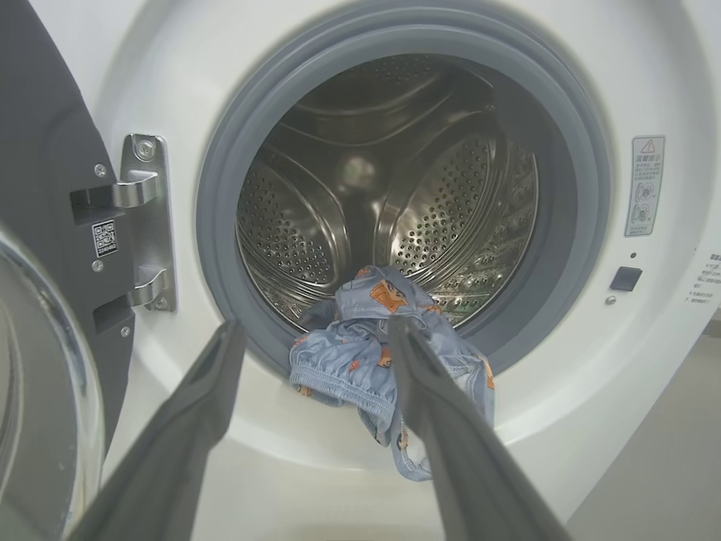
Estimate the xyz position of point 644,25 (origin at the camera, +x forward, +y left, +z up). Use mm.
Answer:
(257, -188, 162)

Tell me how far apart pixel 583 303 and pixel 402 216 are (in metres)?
0.370

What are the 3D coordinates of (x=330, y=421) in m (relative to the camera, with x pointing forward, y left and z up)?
(0.375, 0.031, -0.158)

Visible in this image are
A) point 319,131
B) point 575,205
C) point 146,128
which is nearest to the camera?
point 146,128

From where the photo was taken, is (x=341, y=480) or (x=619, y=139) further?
(x=341, y=480)

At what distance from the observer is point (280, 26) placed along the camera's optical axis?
230 mm

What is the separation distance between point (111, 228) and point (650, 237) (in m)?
0.415

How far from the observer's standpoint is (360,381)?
0.313 metres

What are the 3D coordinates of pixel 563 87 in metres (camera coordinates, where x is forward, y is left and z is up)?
(0.268, -0.139, 0.126)

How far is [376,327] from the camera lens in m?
0.391

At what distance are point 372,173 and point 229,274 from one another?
39.8 centimetres

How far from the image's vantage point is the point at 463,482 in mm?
62

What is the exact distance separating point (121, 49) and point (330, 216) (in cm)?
45.5

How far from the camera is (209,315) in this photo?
0.999 feet

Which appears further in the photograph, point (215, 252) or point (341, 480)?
point (341, 480)

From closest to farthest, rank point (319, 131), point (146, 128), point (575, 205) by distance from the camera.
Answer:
point (146, 128) < point (575, 205) < point (319, 131)

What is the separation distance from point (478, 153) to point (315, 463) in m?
0.541

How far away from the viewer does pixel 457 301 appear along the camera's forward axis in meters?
0.448

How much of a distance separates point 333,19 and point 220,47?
7.3 centimetres

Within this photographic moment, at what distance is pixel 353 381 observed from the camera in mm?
311

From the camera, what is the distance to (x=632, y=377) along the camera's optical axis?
0.371 m

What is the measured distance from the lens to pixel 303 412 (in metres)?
0.365
